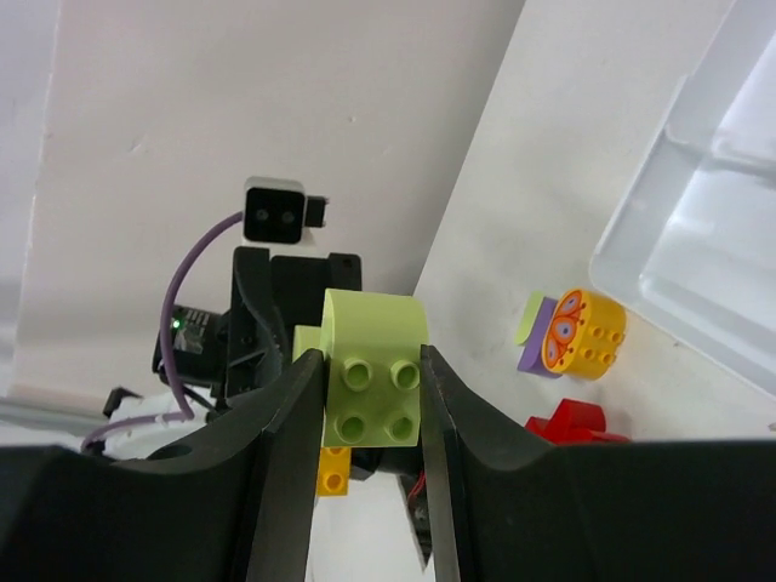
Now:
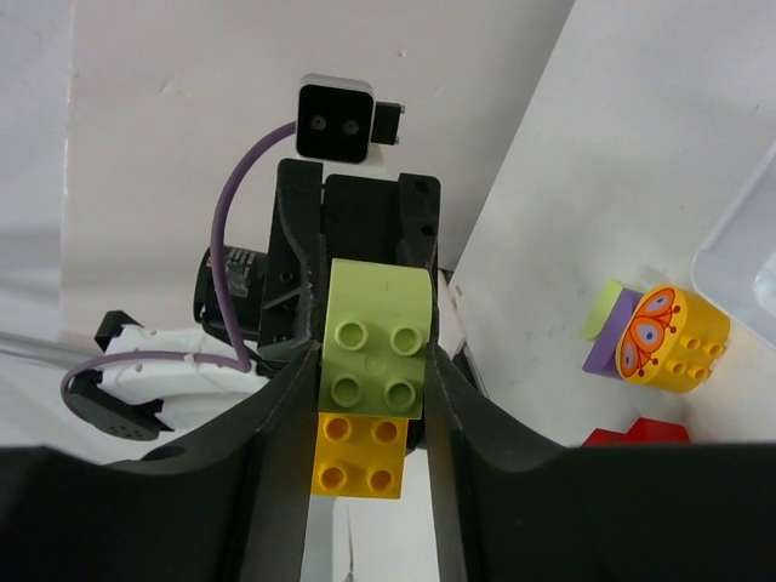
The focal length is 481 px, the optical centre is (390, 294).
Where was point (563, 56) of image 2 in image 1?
[489, 120]
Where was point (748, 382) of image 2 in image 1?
[642, 359]
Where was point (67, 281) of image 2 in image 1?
[23, 336]
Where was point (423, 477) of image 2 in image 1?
[386, 508]
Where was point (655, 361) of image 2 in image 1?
[571, 350]
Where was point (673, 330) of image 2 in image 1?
[582, 322]
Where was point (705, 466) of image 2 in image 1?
on the gripper
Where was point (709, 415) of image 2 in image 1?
[618, 392]
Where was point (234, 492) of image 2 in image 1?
on the gripper
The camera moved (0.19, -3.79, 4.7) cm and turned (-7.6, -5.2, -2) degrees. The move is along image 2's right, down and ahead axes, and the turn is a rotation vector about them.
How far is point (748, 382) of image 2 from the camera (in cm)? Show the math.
Match in image 1: (642, 359)
Lens distortion: small
Without the rotation = (642, 359) rotated by (7.6, 5.2, 2) degrees = (696, 306)
Shift in y = 306 - 382 = -76 px
Pixels from centre = 306 - 294 = 12 px
Depth = (focal length · move down - pixels from centre · move ahead) / shift = (481 · (-3.79) - 12 · 4.7) / (-76) = (-1822.99 - 56.4) / (-76) = -1879.39 / (-76) = 24.7 cm
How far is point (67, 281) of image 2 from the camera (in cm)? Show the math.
Match in image 1: (23, 336)
Lens distortion: small
Without the rotation = (23, 336) rotated by (7.6, 5.2, 2) degrees = (88, 260)
Shift in x = 88 - 67 = 21 px
Pixels from centre = 88 - 390 = -302 px
Depth = (focal length · move right - pixels from centre · move ahead) / shift = (481 · 0.19 - (-302) · 4.7) / 21 = (91.39 - (-1419.4)) / 21 = 1510.79 / 21 = 71.9 cm
